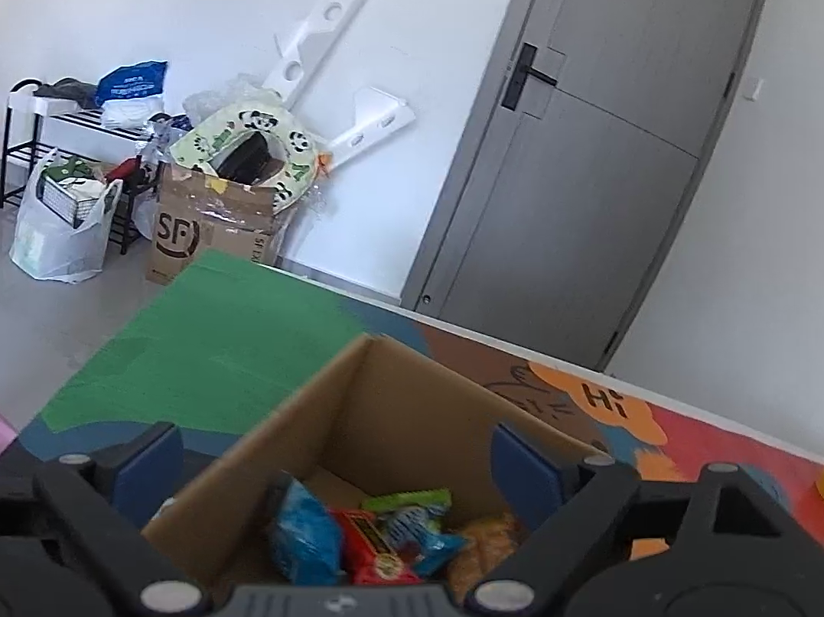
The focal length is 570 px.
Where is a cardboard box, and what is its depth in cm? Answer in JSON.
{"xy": [201, 212], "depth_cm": 168.3}
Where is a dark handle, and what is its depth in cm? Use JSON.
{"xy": [525, 68], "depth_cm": 167.6}
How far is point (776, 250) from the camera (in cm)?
119.8
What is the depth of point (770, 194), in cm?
127.1
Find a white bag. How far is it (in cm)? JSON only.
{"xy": [53, 251], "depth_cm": 159.8}
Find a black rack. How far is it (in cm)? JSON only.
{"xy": [27, 147], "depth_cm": 197.3}
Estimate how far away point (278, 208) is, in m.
1.662
